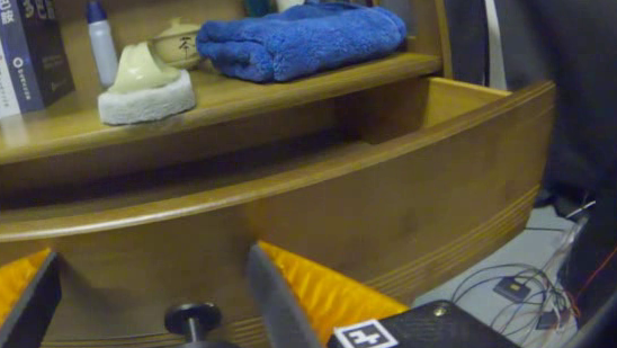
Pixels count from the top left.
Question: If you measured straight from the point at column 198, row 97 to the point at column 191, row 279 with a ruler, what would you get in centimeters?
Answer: 19.2 cm

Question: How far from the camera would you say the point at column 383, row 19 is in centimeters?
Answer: 32.5 cm

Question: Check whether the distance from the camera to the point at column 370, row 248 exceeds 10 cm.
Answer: yes

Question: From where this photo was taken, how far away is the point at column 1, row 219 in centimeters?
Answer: 31.3 cm

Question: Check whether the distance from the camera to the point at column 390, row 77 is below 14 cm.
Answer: no

